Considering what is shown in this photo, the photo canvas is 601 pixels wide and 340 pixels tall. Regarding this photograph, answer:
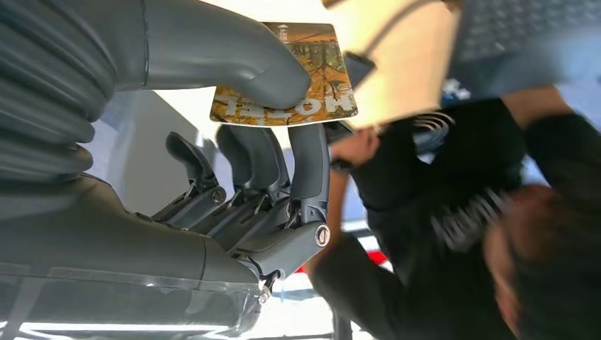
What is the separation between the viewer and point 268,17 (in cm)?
32.0

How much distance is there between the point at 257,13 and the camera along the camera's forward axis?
1.040 ft

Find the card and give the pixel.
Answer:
(319, 93)
